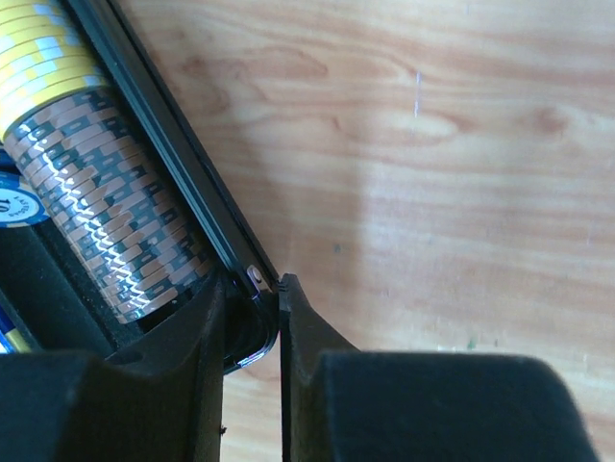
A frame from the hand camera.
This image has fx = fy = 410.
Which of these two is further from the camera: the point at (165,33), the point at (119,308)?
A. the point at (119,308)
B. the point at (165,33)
B. the point at (165,33)
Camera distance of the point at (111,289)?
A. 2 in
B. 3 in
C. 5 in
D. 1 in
C. 5 in
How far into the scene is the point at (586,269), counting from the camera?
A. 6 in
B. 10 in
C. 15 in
A. 6 in
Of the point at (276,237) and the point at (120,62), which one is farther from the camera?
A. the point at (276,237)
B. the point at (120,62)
A. the point at (276,237)
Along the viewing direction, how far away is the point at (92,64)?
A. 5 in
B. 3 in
A. 5 in
